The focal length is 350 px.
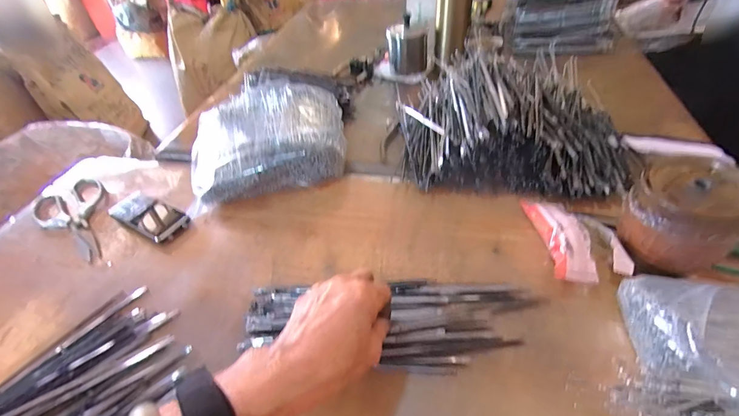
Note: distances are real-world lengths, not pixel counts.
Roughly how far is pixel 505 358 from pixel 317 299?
0.181 m

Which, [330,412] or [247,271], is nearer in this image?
[330,412]

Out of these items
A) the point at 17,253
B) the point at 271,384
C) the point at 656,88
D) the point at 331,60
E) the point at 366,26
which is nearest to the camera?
the point at 271,384

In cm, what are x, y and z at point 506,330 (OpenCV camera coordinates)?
(13.1, 11.7, 33.5)

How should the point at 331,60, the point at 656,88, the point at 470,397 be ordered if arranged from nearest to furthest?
the point at 470,397
the point at 656,88
the point at 331,60

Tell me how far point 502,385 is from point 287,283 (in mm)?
245

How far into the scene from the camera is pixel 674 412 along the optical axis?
22.1 centimetres

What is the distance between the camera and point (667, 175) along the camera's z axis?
0.314 meters

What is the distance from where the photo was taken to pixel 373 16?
42.23 inches

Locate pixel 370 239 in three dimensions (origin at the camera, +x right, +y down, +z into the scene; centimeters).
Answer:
(0.1, 3.9, 43.9)

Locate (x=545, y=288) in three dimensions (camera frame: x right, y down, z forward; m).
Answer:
(0.183, 0.084, 0.364)

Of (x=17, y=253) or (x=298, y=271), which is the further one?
(x=17, y=253)

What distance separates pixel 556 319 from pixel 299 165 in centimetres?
36.4

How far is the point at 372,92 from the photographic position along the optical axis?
71.9 cm

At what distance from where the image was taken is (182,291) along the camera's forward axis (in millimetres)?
417

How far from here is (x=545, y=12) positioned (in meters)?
0.796

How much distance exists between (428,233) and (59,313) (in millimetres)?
444

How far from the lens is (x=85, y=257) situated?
0.465 m

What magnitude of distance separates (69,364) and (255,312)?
184 millimetres

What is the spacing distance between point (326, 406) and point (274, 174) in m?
0.307

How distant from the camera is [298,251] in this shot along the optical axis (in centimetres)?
43.9

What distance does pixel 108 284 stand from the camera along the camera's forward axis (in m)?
0.431

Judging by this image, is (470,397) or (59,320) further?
(59,320)
